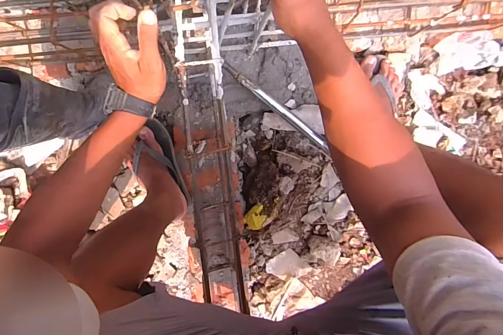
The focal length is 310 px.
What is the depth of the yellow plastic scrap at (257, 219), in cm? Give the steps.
Edges: (256, 204), (256, 230)
True size ≈ 7.1 cm
Size in pixels = 230 - 204 = 26 px
Distance from the camera = focal length · true size / size in pixels = 310 · 7.1 / 26 = 84.7 cm
